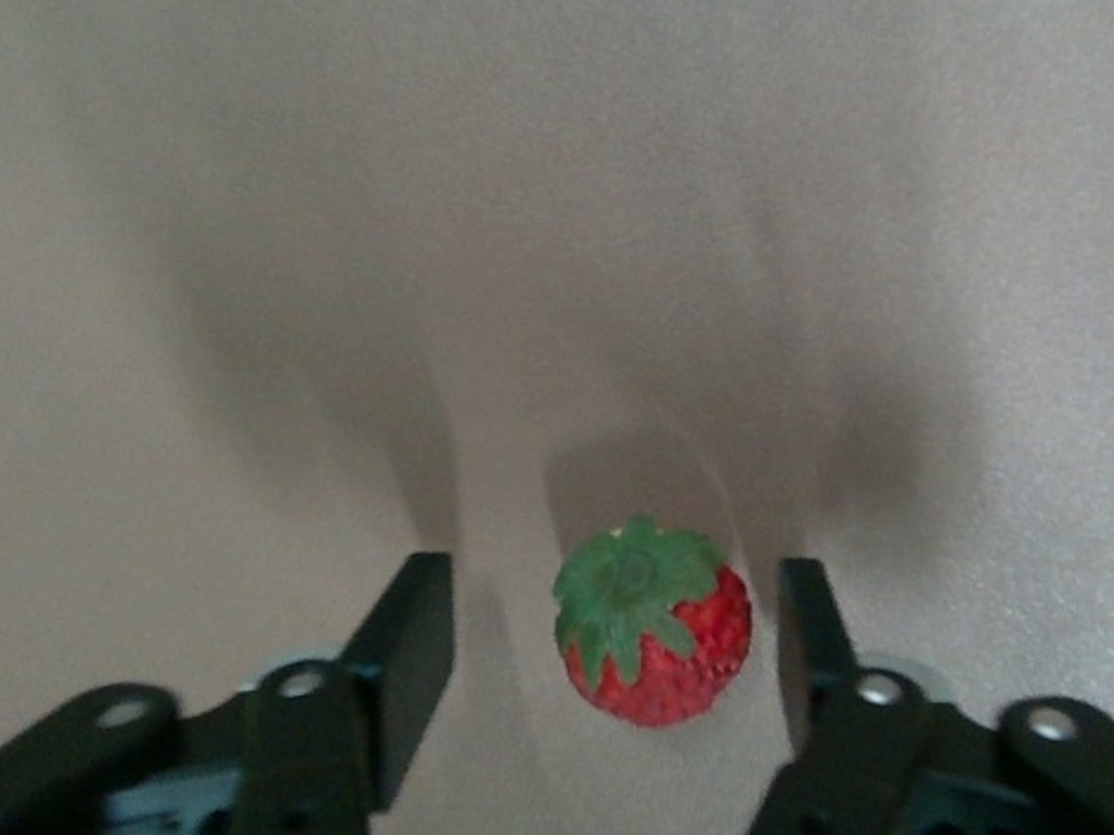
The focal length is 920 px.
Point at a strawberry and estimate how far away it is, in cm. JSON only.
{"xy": [656, 620], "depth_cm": 13.7}
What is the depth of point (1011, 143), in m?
0.146
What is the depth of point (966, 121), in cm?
14.7
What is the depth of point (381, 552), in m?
0.172
